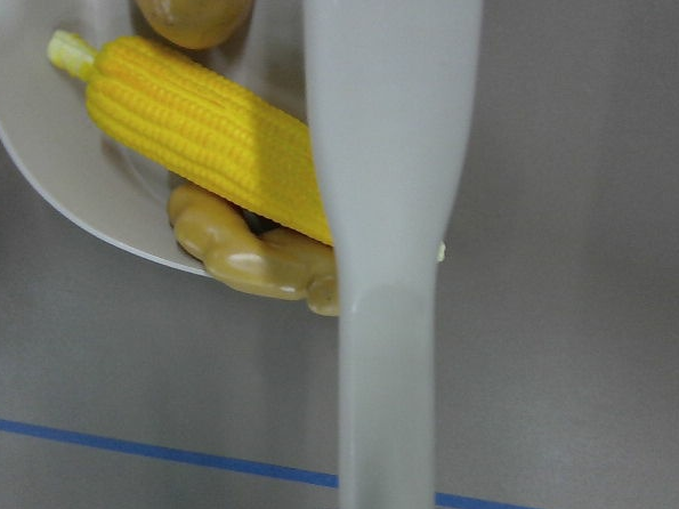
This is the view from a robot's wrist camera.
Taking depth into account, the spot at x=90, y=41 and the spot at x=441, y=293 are 22.4 cm apart.
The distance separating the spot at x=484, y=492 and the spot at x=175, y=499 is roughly 21.3 cm.
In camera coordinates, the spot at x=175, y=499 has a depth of 37.3 cm.
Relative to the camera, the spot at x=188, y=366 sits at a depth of 33.7 cm.
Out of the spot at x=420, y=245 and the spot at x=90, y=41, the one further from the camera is the spot at x=90, y=41.
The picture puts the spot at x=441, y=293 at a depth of 29.2 cm.
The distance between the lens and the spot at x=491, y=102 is 25.5 cm.
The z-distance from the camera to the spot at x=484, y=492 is 32.9 cm.
